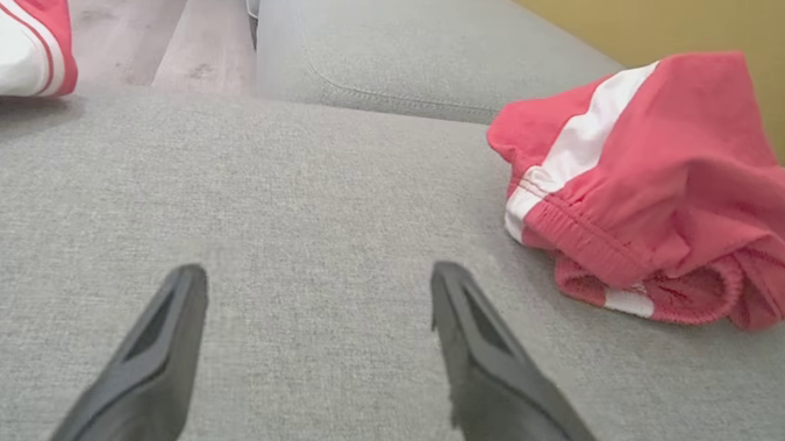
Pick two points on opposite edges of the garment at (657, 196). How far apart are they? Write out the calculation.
Actual span ≈ 12.7 cm
Endpoints: (620, 72), (695, 322)
Span in pixels = √((695 - 620)² + (322 - 72)²) = 261 px
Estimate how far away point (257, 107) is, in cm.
41.6
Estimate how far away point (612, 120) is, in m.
0.269
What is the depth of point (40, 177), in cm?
27.8
